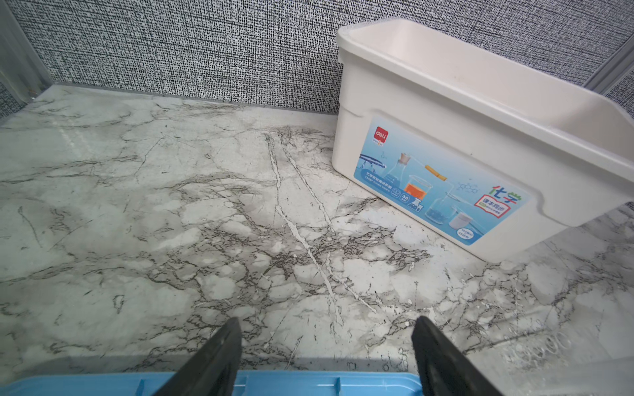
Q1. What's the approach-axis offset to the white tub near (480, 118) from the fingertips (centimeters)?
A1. Around 15.1 cm

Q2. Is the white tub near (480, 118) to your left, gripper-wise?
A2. No

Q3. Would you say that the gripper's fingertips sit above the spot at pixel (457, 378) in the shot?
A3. Yes

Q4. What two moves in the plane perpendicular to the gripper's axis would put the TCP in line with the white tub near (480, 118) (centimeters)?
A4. Right 14.4 cm, then up 6.1 cm

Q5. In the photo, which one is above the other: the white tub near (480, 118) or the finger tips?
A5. The white tub near (480, 118)

